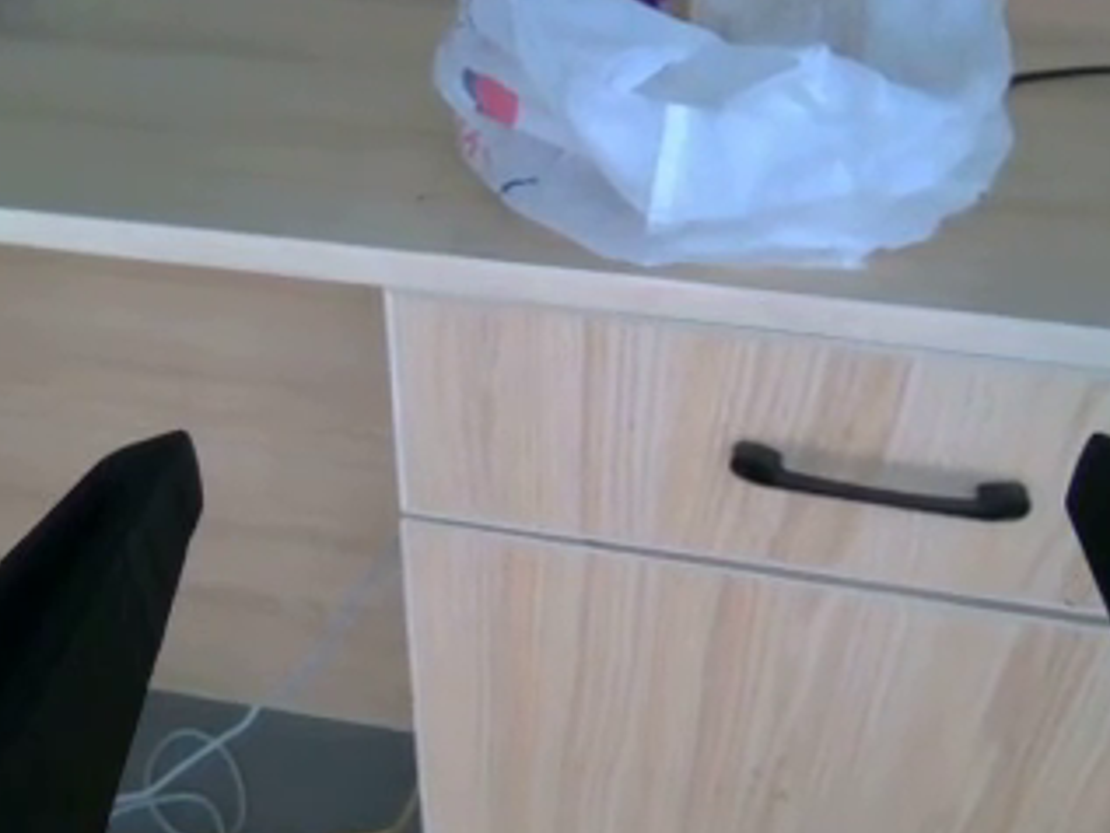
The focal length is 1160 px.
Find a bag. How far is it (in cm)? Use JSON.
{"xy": [775, 131], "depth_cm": 36.5}
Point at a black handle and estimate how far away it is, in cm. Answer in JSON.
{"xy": [999, 505], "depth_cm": 45.0}
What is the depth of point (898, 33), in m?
0.50
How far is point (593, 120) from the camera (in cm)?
38.4
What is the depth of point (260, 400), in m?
1.03
